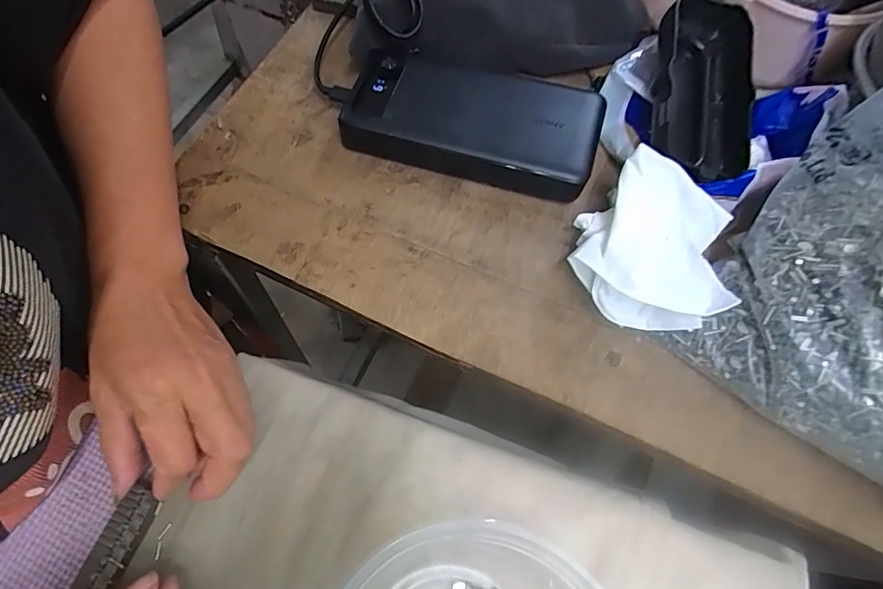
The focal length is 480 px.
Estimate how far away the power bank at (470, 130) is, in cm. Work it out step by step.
Edges: (348, 96), (596, 152)
Physical size ~ 16.1 cm
Apparent size = sqrt((596 - 348)**2 + (152 - 96)**2) = 254 px
Distance from the camera = focal length * physical size / apparent size = 480 * 16.1 / 254 = 30.4 cm
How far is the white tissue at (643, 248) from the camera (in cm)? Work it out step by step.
Edges: (644, 144), (644, 330)
Physical size ~ 9.9 cm
Apparent size = 330 - 144 = 186 px
Distance from the camera = focal length * physical size / apparent size = 480 * 9.9 / 186 = 25.5 cm
